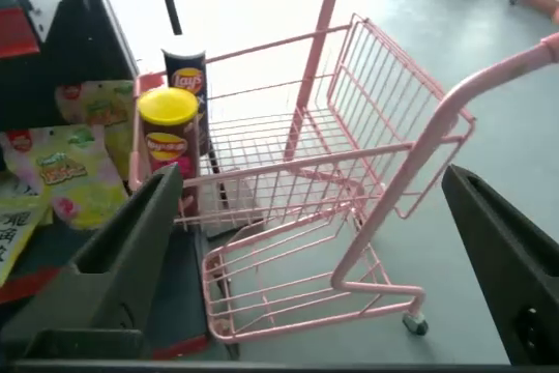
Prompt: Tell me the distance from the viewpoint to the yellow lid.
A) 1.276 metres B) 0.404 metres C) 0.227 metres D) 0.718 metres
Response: B)

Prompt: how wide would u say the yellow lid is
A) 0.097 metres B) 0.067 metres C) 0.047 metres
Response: B)

